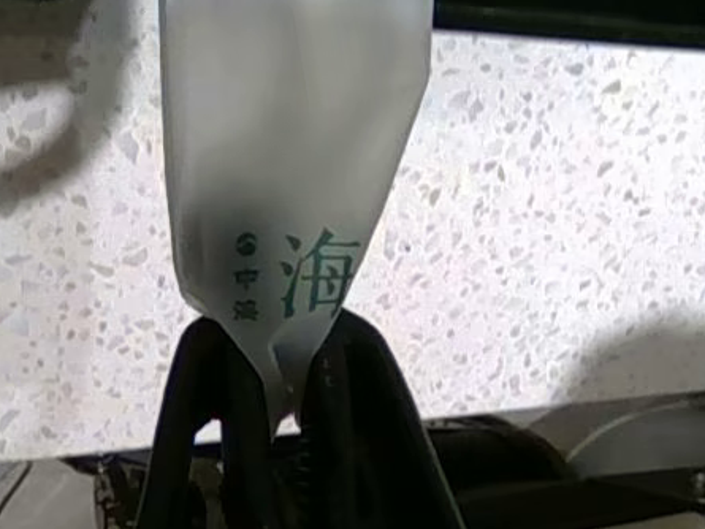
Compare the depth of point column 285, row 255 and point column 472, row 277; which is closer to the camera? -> point column 285, row 255
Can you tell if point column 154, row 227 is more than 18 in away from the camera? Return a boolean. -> False
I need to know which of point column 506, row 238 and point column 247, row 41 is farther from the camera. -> point column 506, row 238
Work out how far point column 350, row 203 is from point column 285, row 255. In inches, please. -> 0.3
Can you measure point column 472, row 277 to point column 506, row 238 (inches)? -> 0.5
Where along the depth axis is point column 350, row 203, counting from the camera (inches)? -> 4.5
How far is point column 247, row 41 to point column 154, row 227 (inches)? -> 4.8
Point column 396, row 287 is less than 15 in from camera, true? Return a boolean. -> True
